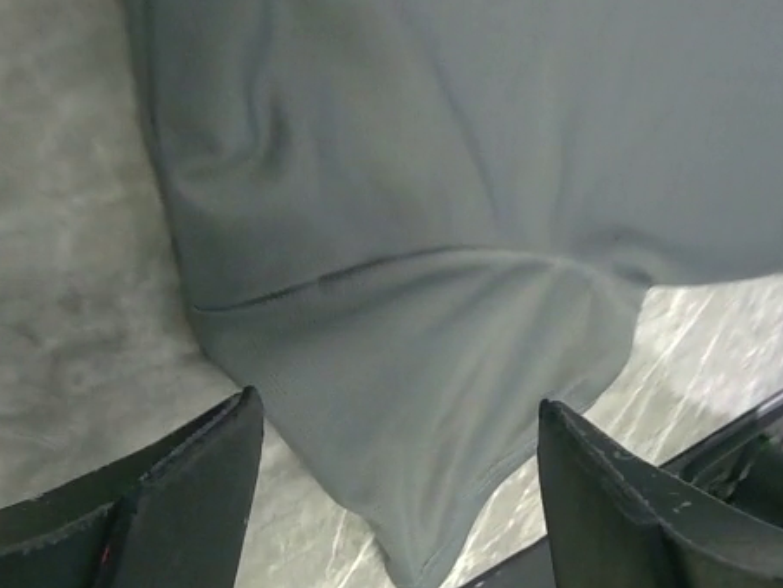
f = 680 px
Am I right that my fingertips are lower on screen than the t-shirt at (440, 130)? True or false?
true
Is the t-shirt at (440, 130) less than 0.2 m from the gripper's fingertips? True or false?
true
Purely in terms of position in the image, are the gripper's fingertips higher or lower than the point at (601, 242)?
lower
